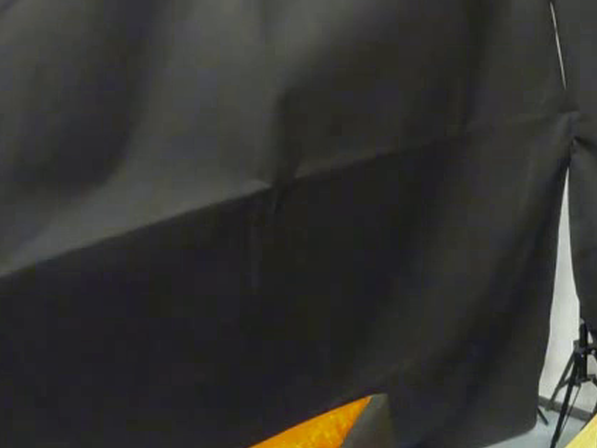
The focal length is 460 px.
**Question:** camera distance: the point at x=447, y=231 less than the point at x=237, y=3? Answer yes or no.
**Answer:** No.

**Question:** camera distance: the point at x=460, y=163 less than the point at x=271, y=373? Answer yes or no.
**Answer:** No.

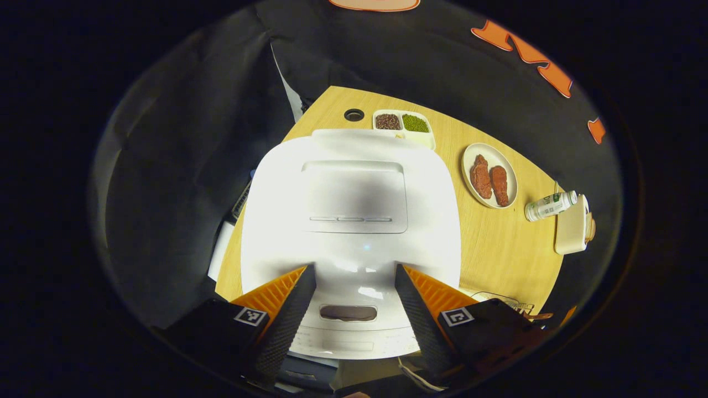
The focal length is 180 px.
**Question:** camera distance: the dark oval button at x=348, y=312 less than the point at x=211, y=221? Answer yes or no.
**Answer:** Yes.

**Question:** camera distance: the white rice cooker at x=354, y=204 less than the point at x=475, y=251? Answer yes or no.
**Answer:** Yes.

